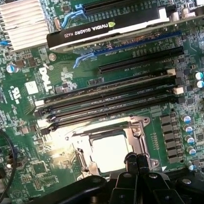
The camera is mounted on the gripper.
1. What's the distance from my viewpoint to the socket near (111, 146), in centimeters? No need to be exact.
22 cm
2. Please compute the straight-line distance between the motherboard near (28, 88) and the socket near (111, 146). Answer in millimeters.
113 mm
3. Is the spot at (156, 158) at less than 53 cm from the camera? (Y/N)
Y
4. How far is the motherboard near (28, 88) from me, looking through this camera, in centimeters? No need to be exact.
22 cm
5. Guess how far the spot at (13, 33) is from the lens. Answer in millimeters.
199 mm
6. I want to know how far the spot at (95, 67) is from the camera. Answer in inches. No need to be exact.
8 in
